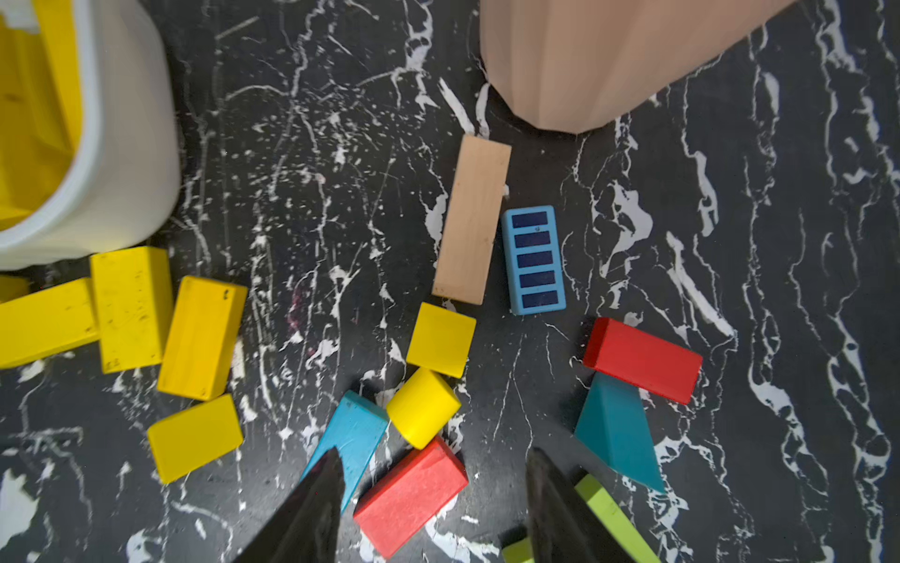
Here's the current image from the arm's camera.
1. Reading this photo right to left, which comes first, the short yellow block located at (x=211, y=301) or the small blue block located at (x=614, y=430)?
The small blue block.
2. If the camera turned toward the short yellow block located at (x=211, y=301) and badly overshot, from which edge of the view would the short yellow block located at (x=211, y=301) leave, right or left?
Right.
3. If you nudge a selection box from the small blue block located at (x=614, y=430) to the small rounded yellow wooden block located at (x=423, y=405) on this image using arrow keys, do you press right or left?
Left.
